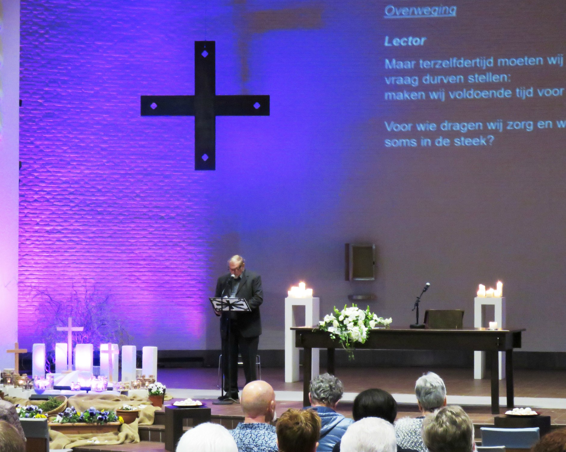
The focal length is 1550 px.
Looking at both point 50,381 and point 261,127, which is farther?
point 261,127

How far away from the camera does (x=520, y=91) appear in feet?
61.7

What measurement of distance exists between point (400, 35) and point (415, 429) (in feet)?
41.9

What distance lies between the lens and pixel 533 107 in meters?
18.8

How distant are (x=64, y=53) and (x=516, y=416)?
35.8 feet

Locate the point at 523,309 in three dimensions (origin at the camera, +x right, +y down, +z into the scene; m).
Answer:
(2.91, 1.02, 18.78)

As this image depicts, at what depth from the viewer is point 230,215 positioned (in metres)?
19.6

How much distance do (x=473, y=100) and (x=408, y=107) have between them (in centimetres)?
81

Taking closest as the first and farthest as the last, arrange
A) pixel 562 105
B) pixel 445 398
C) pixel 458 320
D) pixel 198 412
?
pixel 445 398 → pixel 198 412 → pixel 458 320 → pixel 562 105

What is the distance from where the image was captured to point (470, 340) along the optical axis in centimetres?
1275

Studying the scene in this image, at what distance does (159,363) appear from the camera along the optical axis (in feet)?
63.7

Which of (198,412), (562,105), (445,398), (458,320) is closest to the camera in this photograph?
(445,398)

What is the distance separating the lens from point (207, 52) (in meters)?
18.8

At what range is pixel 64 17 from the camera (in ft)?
64.5

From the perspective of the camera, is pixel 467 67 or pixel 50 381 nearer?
pixel 50 381

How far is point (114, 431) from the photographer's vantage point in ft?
41.6

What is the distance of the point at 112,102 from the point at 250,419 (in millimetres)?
13124

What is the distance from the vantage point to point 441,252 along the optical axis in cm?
1908

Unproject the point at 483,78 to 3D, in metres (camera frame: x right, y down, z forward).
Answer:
(2.46, -1.81, 18.96)

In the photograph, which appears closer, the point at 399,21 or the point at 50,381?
the point at 50,381

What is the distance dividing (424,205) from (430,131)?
0.92 meters

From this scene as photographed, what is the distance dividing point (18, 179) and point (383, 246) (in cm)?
454

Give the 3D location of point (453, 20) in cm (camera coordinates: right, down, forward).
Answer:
(210, -254, 1911)
